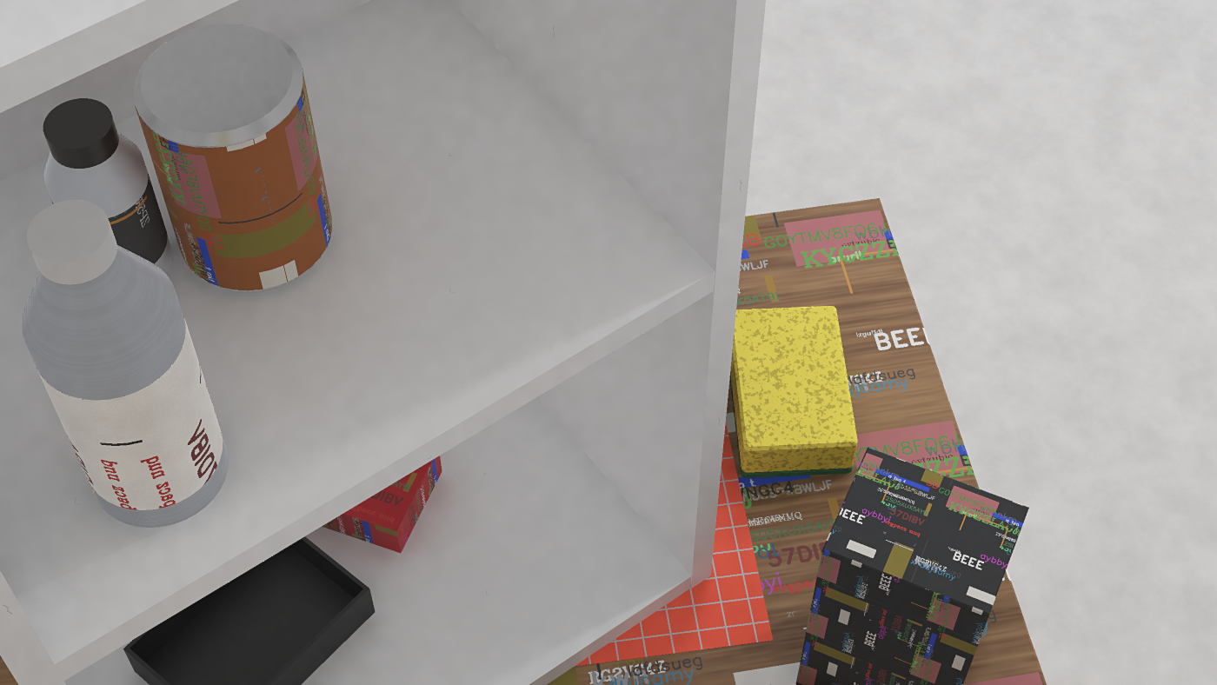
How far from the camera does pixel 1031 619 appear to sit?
2.09m

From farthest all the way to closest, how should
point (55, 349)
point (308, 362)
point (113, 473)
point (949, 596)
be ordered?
point (949, 596) > point (308, 362) > point (113, 473) > point (55, 349)

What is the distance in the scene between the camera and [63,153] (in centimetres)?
77.4

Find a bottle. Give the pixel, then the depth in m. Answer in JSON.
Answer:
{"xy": [105, 176], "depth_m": 0.787}

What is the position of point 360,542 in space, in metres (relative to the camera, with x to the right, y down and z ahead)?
(-0.156, 0.125, 1.118)

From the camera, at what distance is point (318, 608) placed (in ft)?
3.57

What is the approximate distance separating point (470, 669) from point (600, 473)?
0.16m

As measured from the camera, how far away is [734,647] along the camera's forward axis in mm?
1093

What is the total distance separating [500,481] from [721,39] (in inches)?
18.60

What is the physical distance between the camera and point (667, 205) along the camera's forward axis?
0.86 m

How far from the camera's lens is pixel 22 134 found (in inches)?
34.54

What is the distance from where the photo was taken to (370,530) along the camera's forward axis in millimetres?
1102

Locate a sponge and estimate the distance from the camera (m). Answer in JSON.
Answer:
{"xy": [791, 393], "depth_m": 1.159}

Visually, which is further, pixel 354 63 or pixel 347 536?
pixel 347 536

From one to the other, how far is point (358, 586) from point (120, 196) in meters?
0.35

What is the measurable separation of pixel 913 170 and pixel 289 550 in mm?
1571

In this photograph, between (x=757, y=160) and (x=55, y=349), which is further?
(x=757, y=160)

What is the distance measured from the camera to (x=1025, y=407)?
7.444 ft

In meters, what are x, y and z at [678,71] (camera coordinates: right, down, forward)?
(0.031, -0.119, 0.785)
